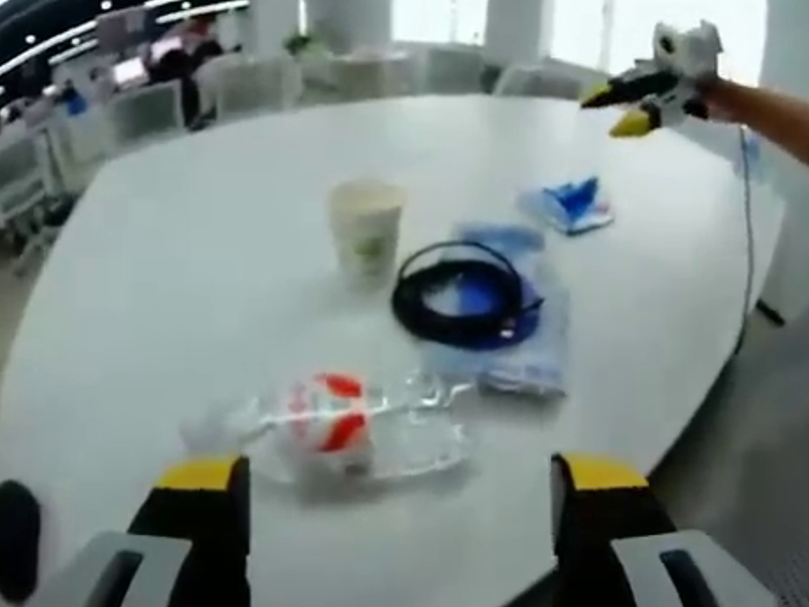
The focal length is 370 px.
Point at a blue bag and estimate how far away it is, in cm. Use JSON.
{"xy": [534, 328], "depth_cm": 29.4}
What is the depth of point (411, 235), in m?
0.419
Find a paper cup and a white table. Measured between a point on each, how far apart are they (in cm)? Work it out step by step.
Paper cup: pixel (365, 225), depth: about 30.2 cm
White table: pixel (171, 257), depth: about 38.9 cm
Difference in the image plane: about 24.7 cm
Depth difference = 38.9 - 30.2 = 8.7 cm
Straight-line distance = sqrt(difference in the image plane^2 + depth difference^2) = sqrt(24.7^2 + 8.7^2) = 26.2 cm
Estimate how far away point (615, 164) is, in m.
0.711
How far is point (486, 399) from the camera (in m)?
0.252
